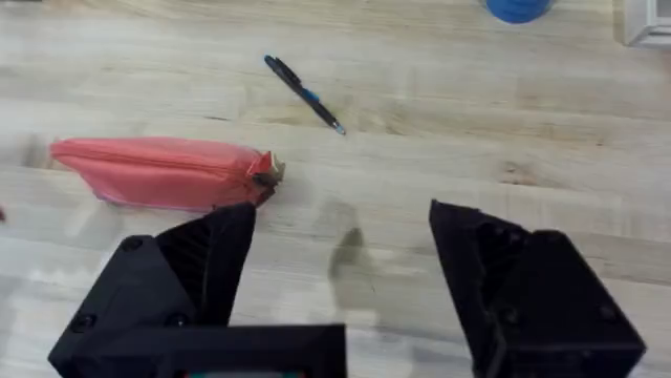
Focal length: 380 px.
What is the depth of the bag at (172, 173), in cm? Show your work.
Actual size ≈ 21.0 cm
Endpoints: (62, 164), (258, 181)
Size in pixels = √((258 − 62)² + (181 − 164)²) = 197 px
Distance = focal length × actual size / size in pixels = 380 × 21.0 / 197 = 40.5 cm
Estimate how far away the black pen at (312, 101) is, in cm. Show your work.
Actual size ≈ 14.6 cm
Endpoints: (266, 54), (344, 133)
Size in pixels = √((344 − 266)² + (133 − 54)²) = 111 px
Distance = focal length × actual size / size in pixels = 380 × 14.6 / 111 = 50.0 cm
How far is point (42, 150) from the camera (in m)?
0.50
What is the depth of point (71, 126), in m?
0.51
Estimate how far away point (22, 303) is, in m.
0.46
